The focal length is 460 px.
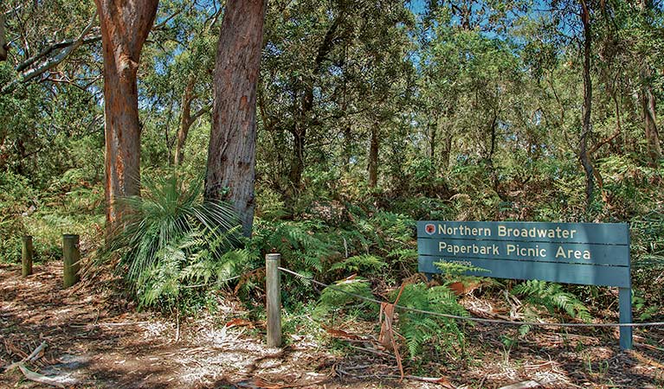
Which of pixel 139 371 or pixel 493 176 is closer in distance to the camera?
pixel 139 371

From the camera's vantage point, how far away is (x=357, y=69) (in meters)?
10.2

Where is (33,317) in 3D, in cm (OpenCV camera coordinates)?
(-331, 137, 508)

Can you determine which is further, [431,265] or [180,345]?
[431,265]

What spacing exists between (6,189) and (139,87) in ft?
27.6

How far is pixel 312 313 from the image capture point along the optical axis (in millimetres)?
4449

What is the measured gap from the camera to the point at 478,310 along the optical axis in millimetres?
5531

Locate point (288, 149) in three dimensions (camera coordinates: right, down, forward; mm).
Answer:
(-982, -1031, 10391)

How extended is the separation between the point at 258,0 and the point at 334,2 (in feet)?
13.8

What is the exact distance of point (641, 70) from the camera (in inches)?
373

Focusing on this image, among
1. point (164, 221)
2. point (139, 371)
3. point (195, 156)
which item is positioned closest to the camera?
point (139, 371)

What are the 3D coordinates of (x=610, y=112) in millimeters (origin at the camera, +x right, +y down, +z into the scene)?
(8115, -2382, 13336)

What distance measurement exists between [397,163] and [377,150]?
609 millimetres

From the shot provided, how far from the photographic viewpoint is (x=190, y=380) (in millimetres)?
3613

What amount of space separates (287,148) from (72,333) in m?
6.47

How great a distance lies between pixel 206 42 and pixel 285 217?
195 inches

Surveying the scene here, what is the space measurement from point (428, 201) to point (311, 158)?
2.88 metres

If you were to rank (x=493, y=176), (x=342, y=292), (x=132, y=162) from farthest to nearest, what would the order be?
(x=493, y=176), (x=132, y=162), (x=342, y=292)

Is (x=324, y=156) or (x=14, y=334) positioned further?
(x=324, y=156)

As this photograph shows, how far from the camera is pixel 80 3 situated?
44.8 feet

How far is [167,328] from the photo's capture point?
4.79 metres

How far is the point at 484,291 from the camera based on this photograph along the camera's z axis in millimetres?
6059

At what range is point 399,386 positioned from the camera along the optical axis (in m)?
3.51
